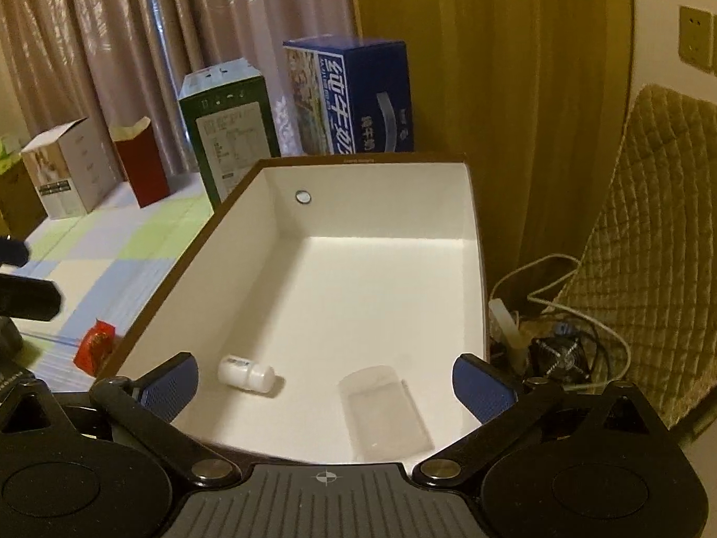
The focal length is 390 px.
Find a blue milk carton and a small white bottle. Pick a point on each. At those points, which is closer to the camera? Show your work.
Blue milk carton: at (353, 94), depth ≈ 44.9 cm
Small white bottle: at (246, 373), depth ≈ 32.9 cm
Compare the depths: 32.9 < 44.9
Closer: small white bottle
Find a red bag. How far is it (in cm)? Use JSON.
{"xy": [138, 162], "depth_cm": 63.5}
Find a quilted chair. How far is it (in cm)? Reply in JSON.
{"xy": [661, 241], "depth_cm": 40.8}
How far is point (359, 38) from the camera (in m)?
0.514
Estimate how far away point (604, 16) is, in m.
0.439
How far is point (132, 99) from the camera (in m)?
1.459
